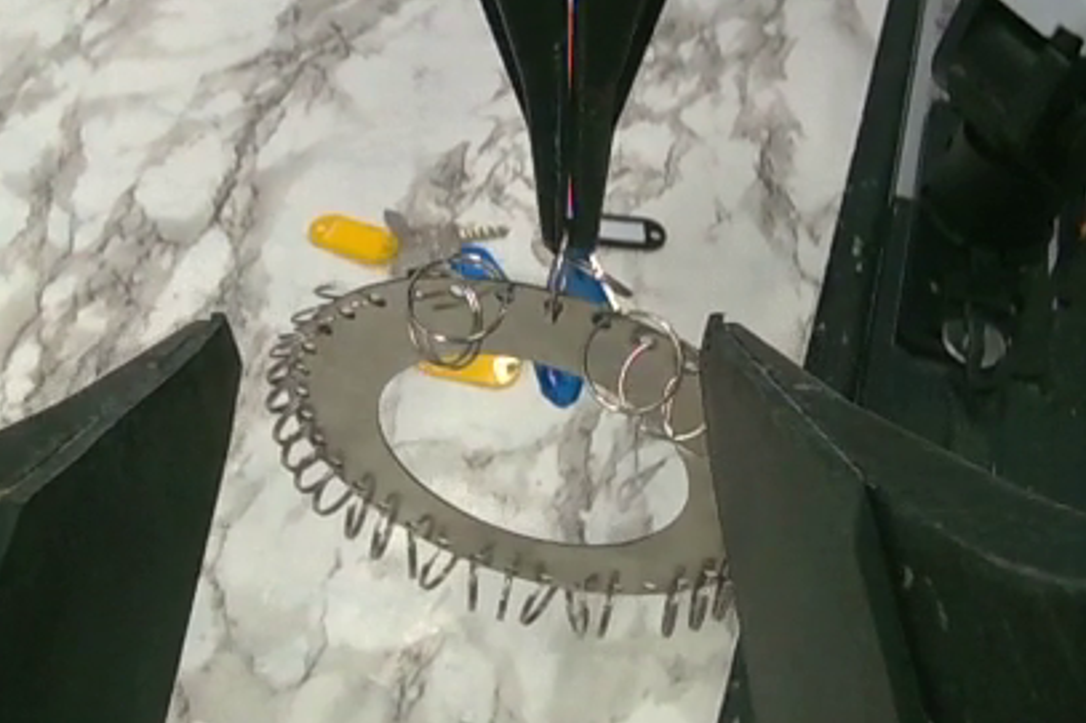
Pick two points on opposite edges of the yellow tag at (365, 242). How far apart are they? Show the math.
True size ≈ 4.6 cm
Endpoints: (310, 228), (395, 251)
Size in pixels = √((395 - 310)² + (251 - 228)²) = 88 px
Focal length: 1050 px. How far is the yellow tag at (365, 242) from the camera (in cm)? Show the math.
Distance = focal length · true size / size in pixels = 1050 · 4.6 / 88 = 54.9 cm
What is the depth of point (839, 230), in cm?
56.4
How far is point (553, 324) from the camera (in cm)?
22.9
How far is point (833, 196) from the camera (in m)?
0.583
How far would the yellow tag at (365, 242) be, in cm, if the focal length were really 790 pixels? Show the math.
Distance = focal length · true size / size in pixels = 790 · 4.6 / 88 = 41.3 cm
